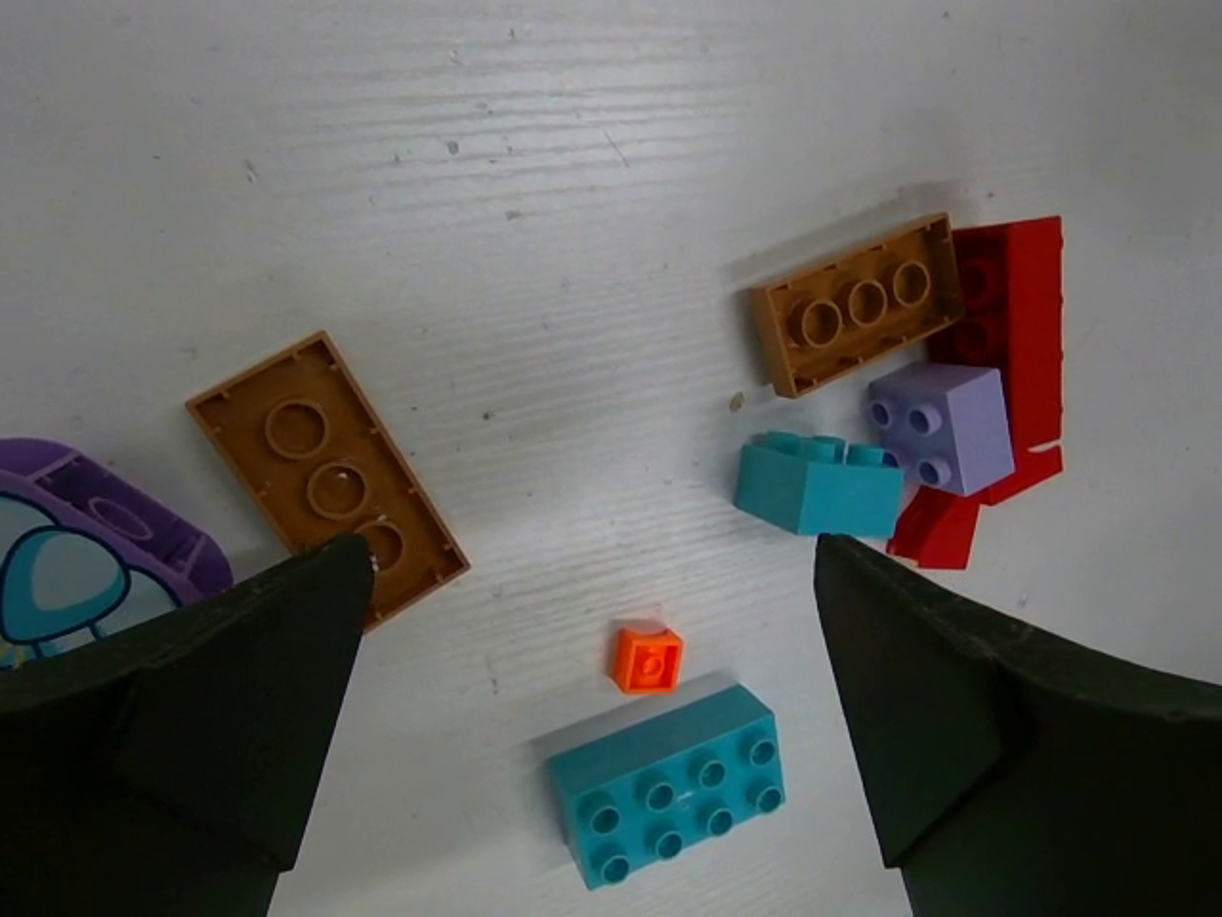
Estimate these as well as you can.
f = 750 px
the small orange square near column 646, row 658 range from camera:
207 mm
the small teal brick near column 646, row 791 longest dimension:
64 mm
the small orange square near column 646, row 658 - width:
18 mm
